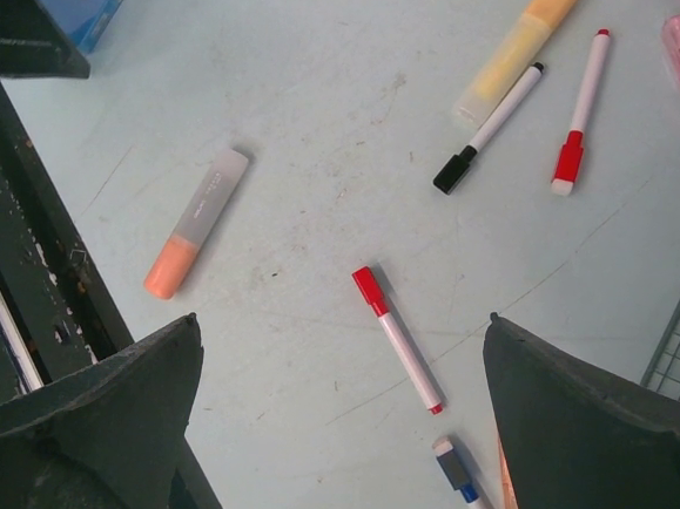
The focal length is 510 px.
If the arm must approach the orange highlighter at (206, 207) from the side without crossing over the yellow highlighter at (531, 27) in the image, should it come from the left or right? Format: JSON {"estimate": "left"}
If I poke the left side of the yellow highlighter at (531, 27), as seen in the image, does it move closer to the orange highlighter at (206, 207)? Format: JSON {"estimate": "no"}
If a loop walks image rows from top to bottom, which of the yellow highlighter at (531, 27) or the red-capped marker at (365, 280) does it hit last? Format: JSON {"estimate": "the red-capped marker"}
